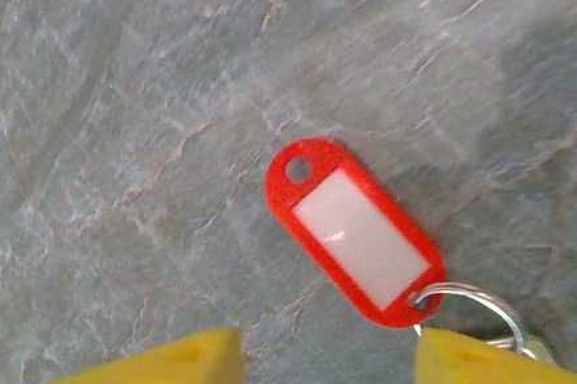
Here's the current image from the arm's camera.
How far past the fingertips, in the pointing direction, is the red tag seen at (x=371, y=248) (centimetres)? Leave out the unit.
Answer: 2.5
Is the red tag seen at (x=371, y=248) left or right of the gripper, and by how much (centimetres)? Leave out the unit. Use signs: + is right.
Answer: 0.9
